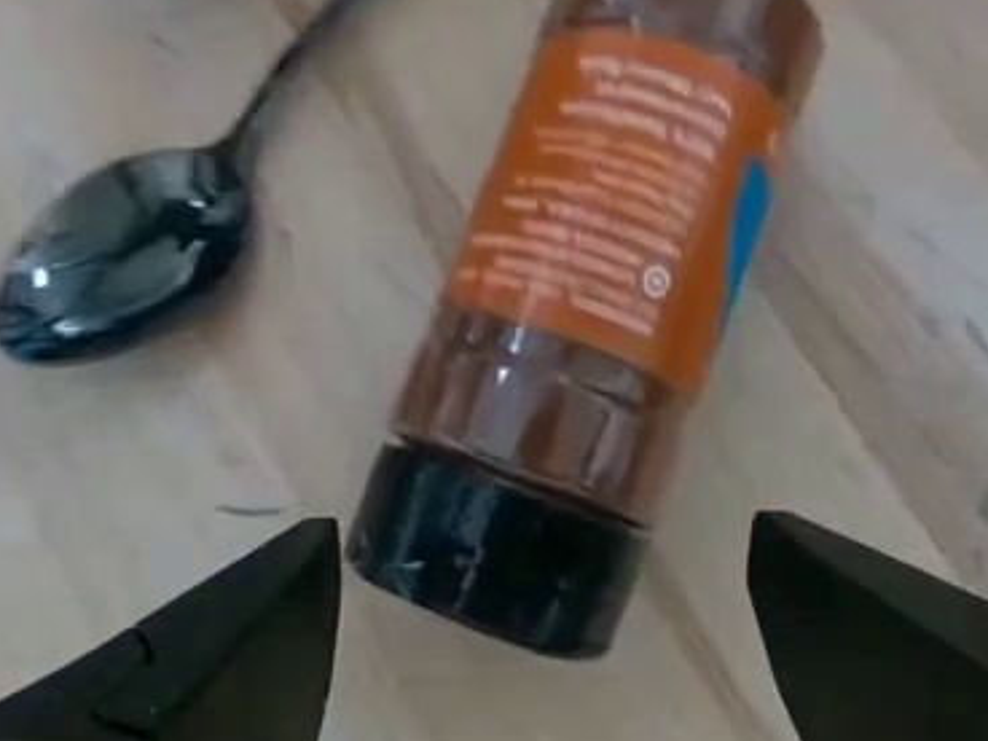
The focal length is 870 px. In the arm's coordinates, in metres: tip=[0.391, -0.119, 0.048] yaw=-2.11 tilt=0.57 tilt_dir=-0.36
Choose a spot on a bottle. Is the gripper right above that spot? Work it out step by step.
Bottle: pixel (562, 366)
Where the gripper would land: (540, 544)
Gap right in the image ≈ 0.004 m
Gap up in the image ≈ 0.023 m
Image right, in the arm's axes = (cos(yaw), sin(yaw)) = (cos(-2.11), sin(-2.11)) = (-0.513, -0.858)
Image up, in the arm's axes = (-sin(yaw), cos(yaw)) = (0.858, -0.513)
Move = gap right × image right + gap up × image up = 0.004 × (-0.513, -0.858) + 0.023 × (0.858, -0.513) = (0.018, -0.015) m
New position = tip + move = (0.391, -0.119) + (0.018, -0.015) = (0.409, -0.134) m
Length of the move = √(0.018² + (-0.015)²) = 0.023 m
Lined up (within 0.02 m)? 0.023 ≥ 0.02, so no
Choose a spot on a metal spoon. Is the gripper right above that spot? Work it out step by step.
Metal spoon: pixel (132, 245)
Where the gripper would land: (540, 544)
Gap right in the image ≈ -0.072 m
Gap up in the image ≈ 0.054 m
Image right, in the arm's axes = (cos(yaw), sin(yaw)) = (cos(-2.11), sin(-2.11)) = (-0.513, -0.858)
Image up, in the arm's axes = (-sin(yaw), cos(yaw)) = (0.858, -0.513)
Move = gap right × image right + gap up × image up = -0.072 × (-0.513, -0.858) + 0.054 × (0.858, -0.513) = (0.083, 0.034) m
New position = tip + move = (0.391, -0.119) + (0.083, 0.034) = (0.474, -0.085) m
Length of the move = √(0.083² + 0.034²) = 0.090 m
Lined up (within 0.02 m)? 0.090 ≥ 0.02, so no
